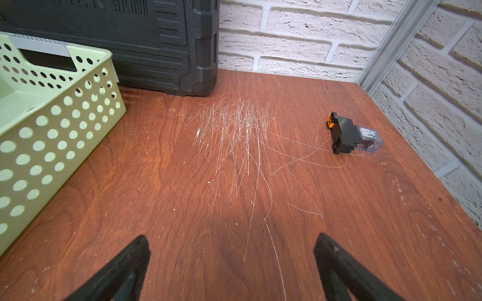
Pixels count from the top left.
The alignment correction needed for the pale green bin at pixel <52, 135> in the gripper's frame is 6.8in to the left and 0.9in up.
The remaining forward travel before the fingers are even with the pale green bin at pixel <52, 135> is 3.5in.
